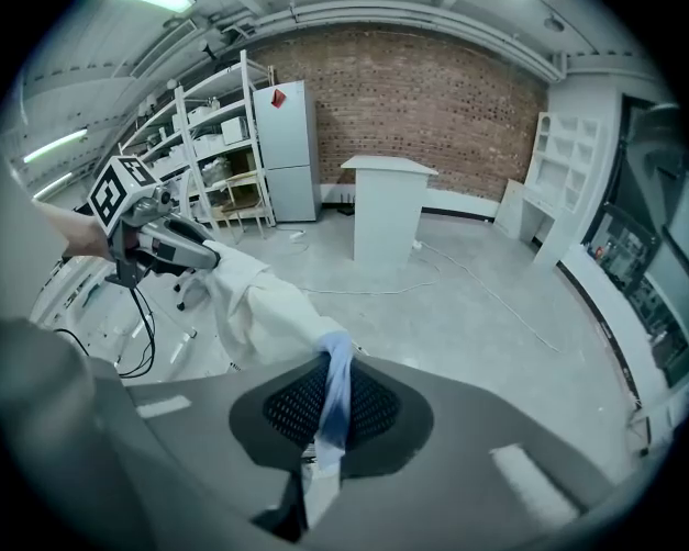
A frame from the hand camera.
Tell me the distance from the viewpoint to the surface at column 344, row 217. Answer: It's about 199.6 cm away.
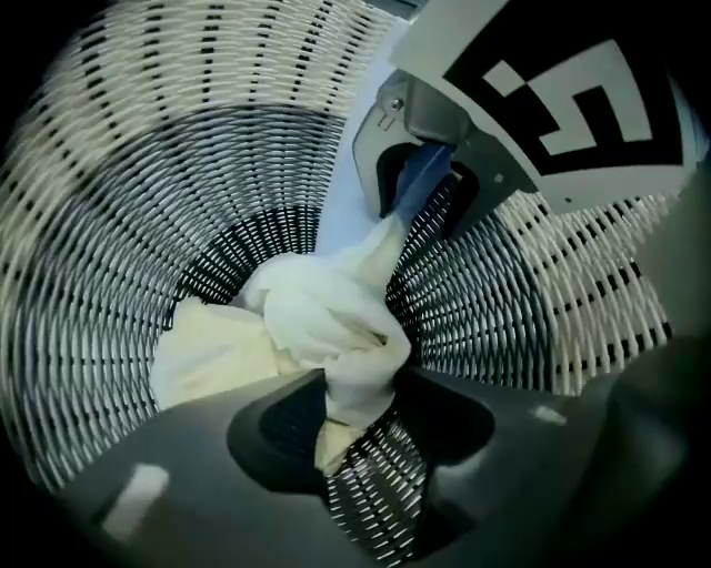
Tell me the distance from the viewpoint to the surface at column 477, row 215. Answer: It's about 11.0 cm away.
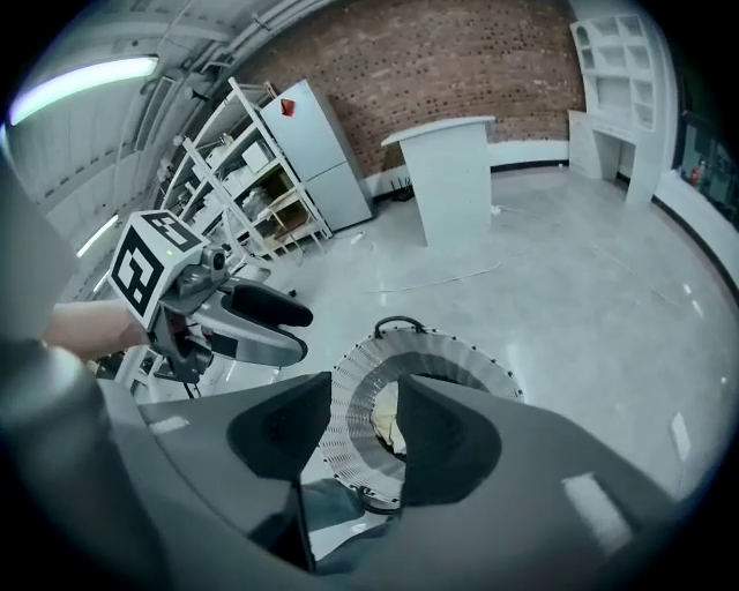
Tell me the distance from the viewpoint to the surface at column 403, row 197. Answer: It's about 184.3 cm away.
